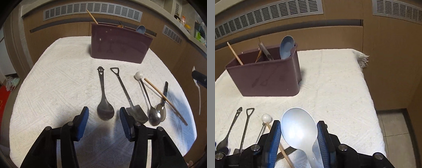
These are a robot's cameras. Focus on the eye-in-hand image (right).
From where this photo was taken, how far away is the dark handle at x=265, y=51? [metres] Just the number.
0.290
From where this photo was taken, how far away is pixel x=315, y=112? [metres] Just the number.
0.259
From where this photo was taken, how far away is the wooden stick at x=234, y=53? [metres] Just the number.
0.291
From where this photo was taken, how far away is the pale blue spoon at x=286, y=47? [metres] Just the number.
0.288
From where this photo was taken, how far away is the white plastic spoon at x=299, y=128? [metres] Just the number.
0.117
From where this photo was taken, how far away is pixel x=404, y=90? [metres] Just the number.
0.613
